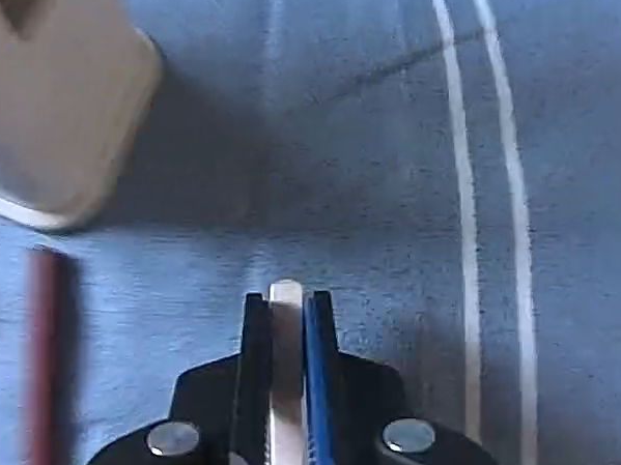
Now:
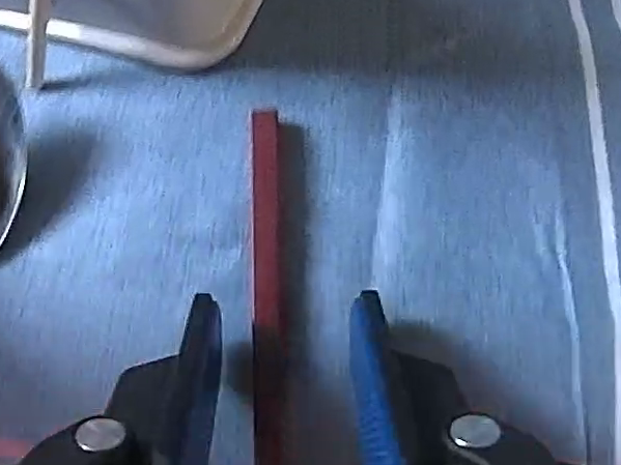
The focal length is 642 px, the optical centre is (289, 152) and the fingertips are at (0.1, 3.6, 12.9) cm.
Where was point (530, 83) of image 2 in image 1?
[400, 245]
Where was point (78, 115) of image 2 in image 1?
out of view
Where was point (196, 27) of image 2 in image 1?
[48, 194]
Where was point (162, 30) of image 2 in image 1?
[16, 196]
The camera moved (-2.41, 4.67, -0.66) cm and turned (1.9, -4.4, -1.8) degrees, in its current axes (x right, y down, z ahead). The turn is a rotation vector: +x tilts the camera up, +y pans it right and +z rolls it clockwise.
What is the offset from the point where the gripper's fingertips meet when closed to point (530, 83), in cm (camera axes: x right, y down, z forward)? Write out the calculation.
Match in image 1: (400, 245)
Lens distortion: noticeable, but triangulation still works here
With the camera's turn undone = (400, 245) rotated by (-1.9, 4.4, 1.8) degrees = (449, 273)
Parallax in y = 273 - 83 = 190 px
Pixels from centre = 273 - 152 = 121 px
Depth = (focal length × move down - pixels from centre × move ahead) / parallax = (642 × 4.67 - 121 × (-0.66)) / 190 = (2998.14 - (-79.86)) / 190 = 3078 / 190 = 16.2 cm
Right of the camera ≈ 6.4 cm
Down from the camera ≈ -1.8 cm
From the fingertips = (right, down, depth) - fingertips = (6.4, -1.8, 16.2) - (0.1, 3.6, 12.9) = (6.3, -5.4, 3.3) cm
Between the fingers? no
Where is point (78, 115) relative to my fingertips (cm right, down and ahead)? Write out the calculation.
Match in image 1: out of view, so can't triangulate
Depth ≈ 16.3 cm
Right of the camera ≈ -5.6 cm
Down from the camera ≈ -1.0 cm
From the fingertips = (right, down, depth) - fingertips = (-5.6, -1.0, 16.3) - (0.1, 3.6, 12.9) = (-5.7, -4.6, 3.4) cm
Between the fingers? no
